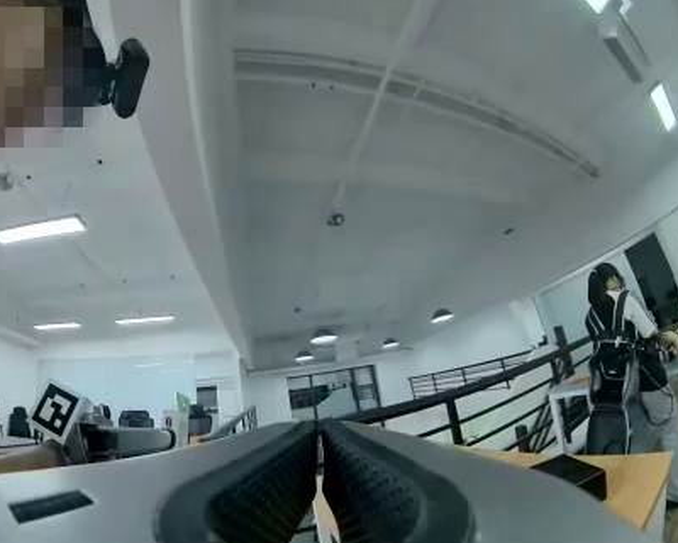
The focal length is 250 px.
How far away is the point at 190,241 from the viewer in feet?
4.861

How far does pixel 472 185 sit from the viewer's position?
12.243ft

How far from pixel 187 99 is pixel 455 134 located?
9.941ft

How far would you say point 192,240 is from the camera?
4.815ft

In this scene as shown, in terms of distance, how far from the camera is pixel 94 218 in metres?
2.656

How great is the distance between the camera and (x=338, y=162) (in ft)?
9.757

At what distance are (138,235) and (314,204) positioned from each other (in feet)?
8.941

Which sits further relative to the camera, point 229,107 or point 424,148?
point 424,148

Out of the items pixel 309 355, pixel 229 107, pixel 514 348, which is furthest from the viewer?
pixel 309 355

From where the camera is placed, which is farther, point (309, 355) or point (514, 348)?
point (309, 355)

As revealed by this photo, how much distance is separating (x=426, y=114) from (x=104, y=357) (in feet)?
25.127

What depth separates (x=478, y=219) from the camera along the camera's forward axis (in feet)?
15.112

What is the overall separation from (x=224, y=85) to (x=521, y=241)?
6098mm

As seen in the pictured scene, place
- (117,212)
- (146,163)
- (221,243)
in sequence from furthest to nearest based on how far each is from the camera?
1. (117,212)
2. (146,163)
3. (221,243)

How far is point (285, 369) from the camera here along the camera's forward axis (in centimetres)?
745.1

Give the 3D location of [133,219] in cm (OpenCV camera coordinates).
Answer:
(-285.8, -78.7, 294.9)

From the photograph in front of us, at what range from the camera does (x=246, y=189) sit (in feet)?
9.898

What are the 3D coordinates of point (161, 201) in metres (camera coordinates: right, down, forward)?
(-2.272, -0.960, 2.857)

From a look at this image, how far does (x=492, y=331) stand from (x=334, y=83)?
22.050ft

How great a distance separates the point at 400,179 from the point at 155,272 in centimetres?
457.2

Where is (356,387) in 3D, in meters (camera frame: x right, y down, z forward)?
(0.607, 3.700, 7.687)

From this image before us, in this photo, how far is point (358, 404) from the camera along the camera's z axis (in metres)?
7.450

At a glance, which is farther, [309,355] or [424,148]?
[309,355]
